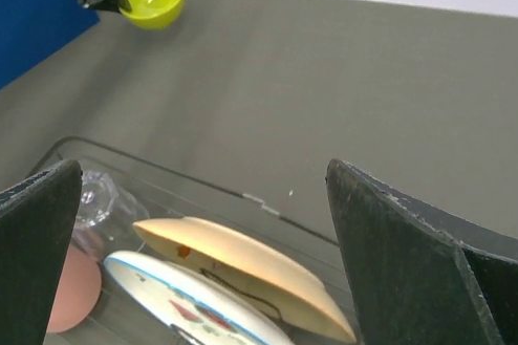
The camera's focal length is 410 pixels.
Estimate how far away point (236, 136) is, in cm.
58.2
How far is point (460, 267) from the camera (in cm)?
7.1
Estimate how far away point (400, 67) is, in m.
0.609
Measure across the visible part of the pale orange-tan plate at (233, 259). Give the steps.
Physical size ≈ 16.1 cm
Edges: (160, 219), (352, 328)
Size in the image = √((352 - 160)² + (328 - 219)²) = 221 px
